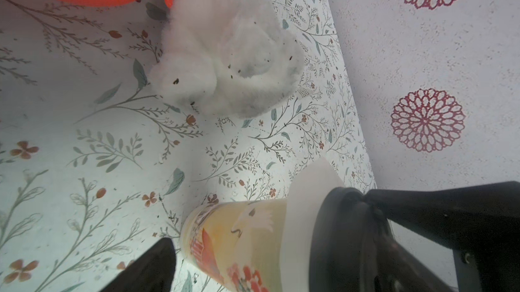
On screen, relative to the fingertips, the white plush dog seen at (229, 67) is higher.
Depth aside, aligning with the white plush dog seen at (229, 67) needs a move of 4.2 cm left and 5.1 cm up.
